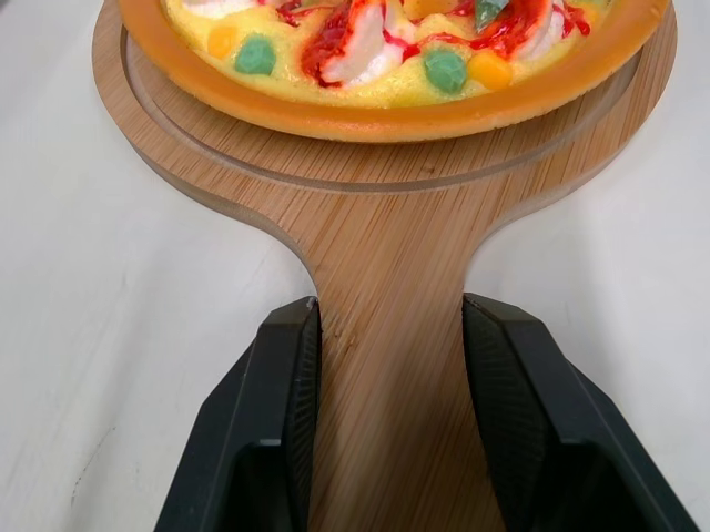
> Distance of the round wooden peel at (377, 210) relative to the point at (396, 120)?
Around 2.2 centimeters.
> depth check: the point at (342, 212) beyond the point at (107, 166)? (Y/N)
N
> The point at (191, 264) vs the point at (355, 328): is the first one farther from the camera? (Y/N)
Y
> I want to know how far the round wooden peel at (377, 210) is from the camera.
10.7 centimeters or so.
